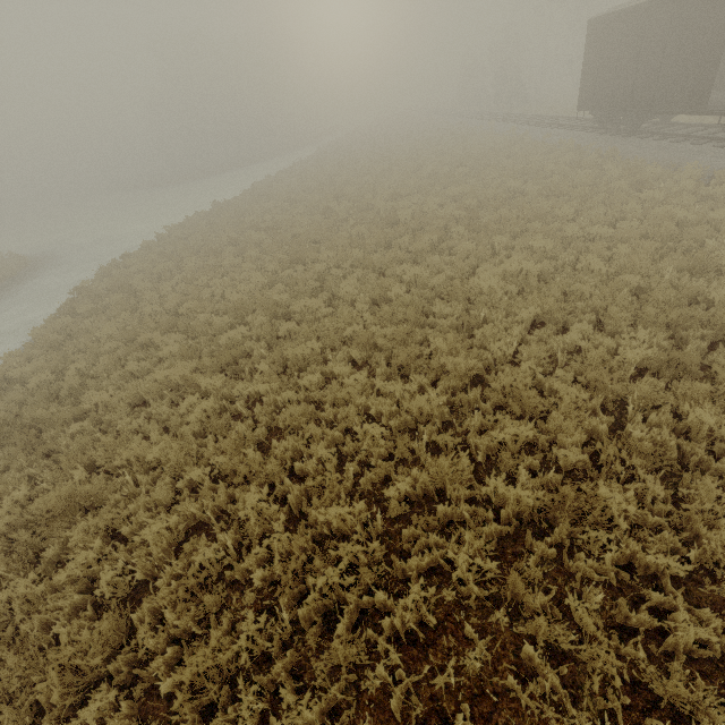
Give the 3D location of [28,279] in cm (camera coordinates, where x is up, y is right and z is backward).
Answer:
(498, -1996, -2169)

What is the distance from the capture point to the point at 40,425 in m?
8.09

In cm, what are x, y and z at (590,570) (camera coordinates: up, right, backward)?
(-230, 253, -402)

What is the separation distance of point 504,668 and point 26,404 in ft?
39.0

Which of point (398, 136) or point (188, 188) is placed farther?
point (188, 188)

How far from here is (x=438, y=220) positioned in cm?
1338

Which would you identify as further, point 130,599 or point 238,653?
point 130,599

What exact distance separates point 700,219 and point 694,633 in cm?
1108

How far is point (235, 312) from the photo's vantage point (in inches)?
441

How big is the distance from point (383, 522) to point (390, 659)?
1.46m

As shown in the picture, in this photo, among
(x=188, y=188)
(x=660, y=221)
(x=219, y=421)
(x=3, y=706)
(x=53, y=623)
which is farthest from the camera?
(x=188, y=188)

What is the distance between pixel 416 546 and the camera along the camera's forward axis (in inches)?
177

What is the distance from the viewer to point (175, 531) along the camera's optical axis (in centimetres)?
537

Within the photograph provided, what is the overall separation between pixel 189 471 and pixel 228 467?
2.34ft

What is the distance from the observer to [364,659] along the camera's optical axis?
12.9 feet

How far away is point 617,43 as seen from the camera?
15984mm

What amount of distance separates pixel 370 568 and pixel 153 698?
2.75 metres

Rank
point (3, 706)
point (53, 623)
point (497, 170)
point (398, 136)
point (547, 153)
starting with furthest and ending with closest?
point (398, 136) → point (547, 153) → point (497, 170) → point (53, 623) → point (3, 706)

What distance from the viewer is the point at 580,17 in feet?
110

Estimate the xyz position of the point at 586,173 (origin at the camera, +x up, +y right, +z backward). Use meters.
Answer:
(7.84, 9.30, -15.07)

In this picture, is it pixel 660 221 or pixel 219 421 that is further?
pixel 660 221
